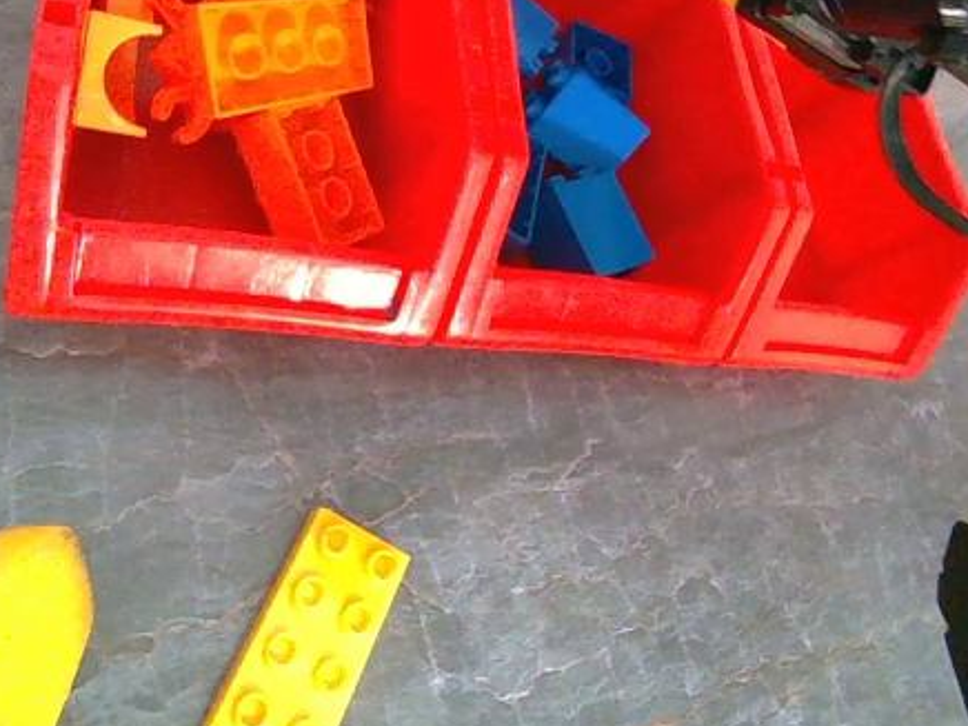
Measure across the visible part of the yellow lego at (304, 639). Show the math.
True size ≈ 3.3 cm
Opposite edges: (260, 617), (363, 669)
Apparent size = √((363 - 260)² + (669 - 617)²) = 115 px
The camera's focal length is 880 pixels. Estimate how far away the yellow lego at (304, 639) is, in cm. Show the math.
Distance from the camera = focal length × true size / apparent size = 880 × 3.3 / 115 = 25.3 cm
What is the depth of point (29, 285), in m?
0.21
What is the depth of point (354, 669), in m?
0.24
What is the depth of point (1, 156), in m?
0.26
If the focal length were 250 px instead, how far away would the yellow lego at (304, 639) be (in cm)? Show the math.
Distance from the camera = focal length × true size / apparent size = 250 × 3.3 / 115 = 7.2 cm
